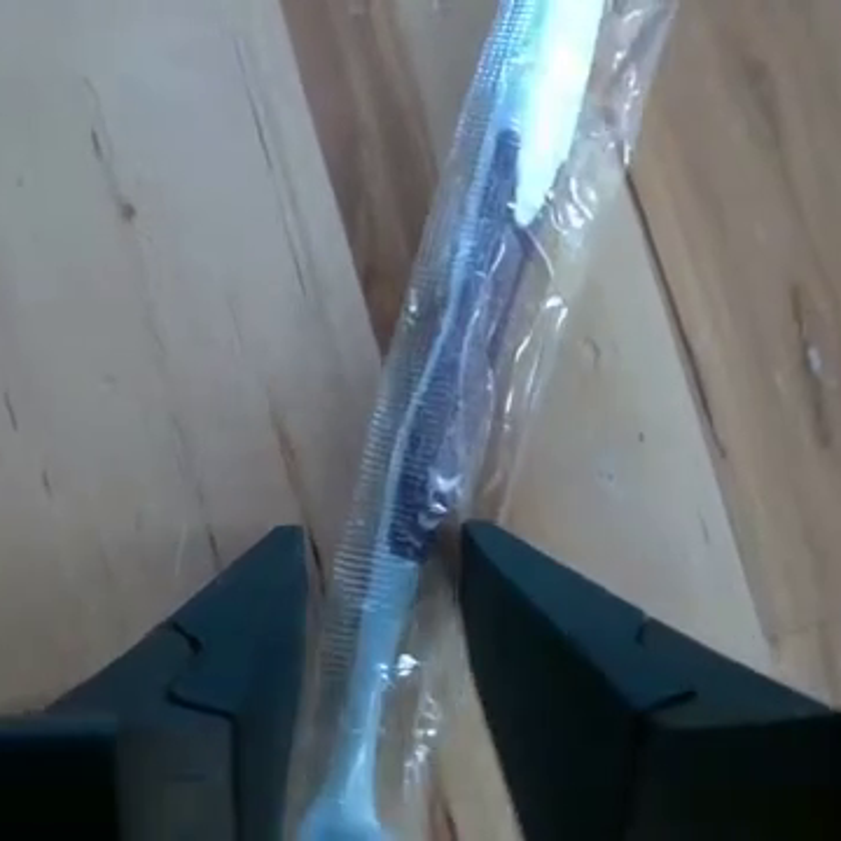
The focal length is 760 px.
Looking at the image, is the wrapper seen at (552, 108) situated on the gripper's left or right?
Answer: right
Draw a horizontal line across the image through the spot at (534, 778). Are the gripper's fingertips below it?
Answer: no
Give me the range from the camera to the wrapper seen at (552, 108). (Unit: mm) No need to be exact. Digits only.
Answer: 102
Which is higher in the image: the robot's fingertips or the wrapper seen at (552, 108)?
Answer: the wrapper seen at (552, 108)
